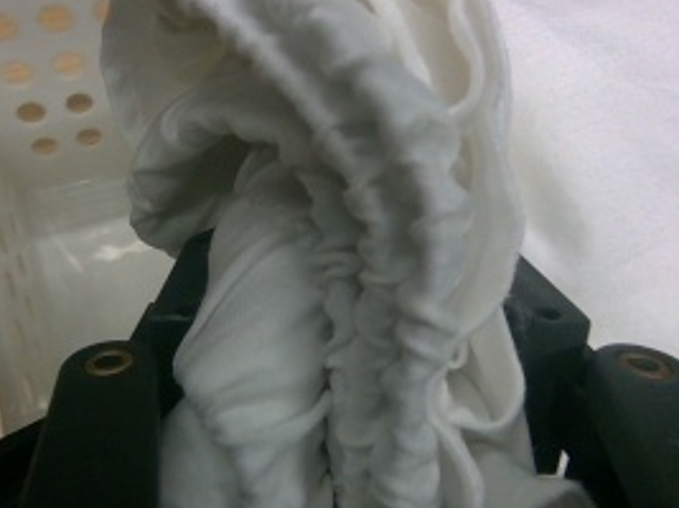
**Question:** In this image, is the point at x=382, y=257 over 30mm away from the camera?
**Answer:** Yes

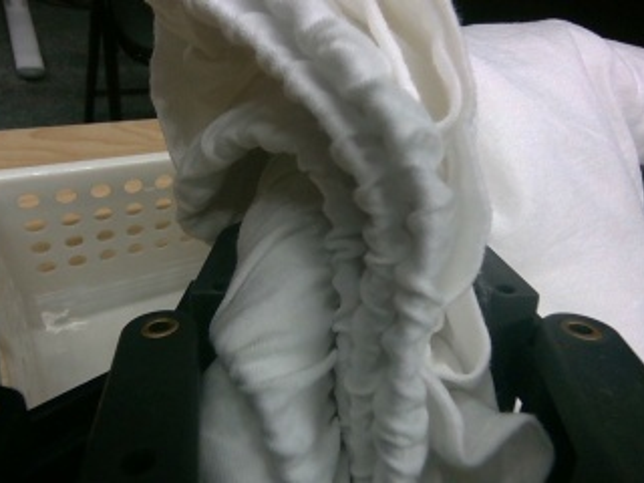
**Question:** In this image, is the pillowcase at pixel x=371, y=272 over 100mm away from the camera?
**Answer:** No

